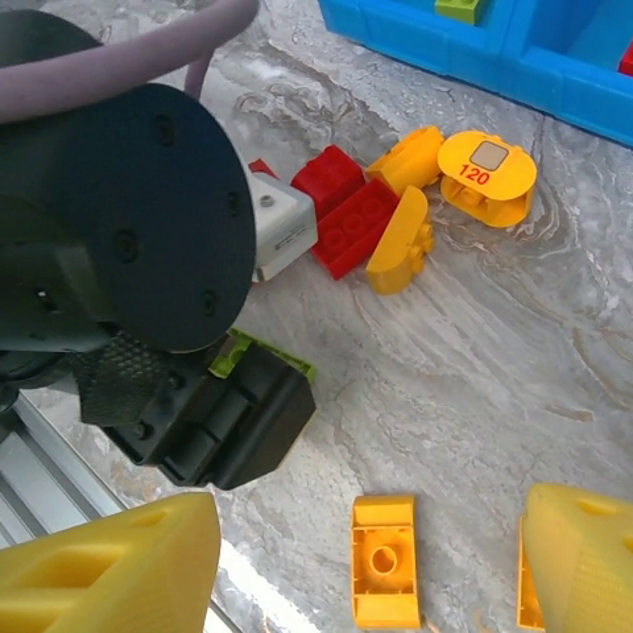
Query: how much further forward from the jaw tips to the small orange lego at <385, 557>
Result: Approx. 110 mm.
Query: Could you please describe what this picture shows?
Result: A black robot arm and a pair of yellow gripper fingers are over a grey marbled surface scattered with toy building bricks, with a blue bin at the top right.
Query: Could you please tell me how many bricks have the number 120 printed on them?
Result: There is one brick with 120 printed on it.
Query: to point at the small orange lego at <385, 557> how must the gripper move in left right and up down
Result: 10 mm to the right and 144 mm down.
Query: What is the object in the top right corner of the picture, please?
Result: It is a blue plastic bin with compartments.
